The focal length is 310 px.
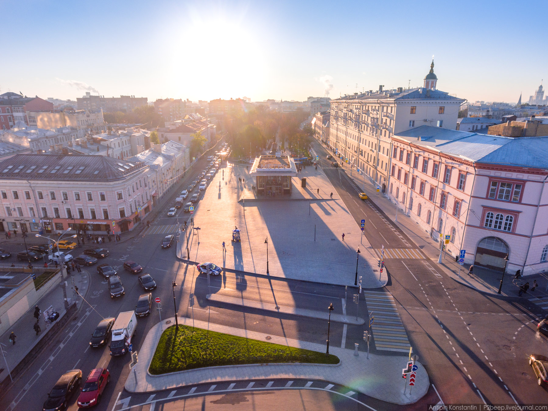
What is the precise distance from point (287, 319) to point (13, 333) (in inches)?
973

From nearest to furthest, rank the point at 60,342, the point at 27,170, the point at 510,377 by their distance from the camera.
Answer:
1. the point at 510,377
2. the point at 60,342
3. the point at 27,170

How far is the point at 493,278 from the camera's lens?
1467 inches

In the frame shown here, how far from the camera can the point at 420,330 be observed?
1115 inches

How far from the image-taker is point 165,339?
2741 centimetres

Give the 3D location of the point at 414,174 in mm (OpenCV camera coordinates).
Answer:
(25218, -5480, 55938)

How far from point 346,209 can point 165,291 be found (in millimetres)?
39055

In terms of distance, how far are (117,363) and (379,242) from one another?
3652cm

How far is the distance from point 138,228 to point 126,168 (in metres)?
10.4

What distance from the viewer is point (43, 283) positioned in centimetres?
3500

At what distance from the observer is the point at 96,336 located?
87.8 ft

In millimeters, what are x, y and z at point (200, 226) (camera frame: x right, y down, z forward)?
(-12801, 3563, 54156)

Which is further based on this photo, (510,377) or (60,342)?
(60,342)

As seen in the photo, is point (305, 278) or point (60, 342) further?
point (305, 278)

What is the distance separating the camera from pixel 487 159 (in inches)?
1463

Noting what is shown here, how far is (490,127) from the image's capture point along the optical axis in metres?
51.0

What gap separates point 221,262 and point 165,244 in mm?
10307

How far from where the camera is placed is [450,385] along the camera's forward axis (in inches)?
890

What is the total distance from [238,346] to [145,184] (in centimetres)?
4312

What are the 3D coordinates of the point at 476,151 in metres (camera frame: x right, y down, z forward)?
(25.99, -6.88, 40.00)

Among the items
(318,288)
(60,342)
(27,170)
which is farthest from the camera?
(27,170)

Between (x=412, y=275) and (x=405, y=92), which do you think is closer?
(x=412, y=275)

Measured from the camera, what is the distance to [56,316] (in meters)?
30.3
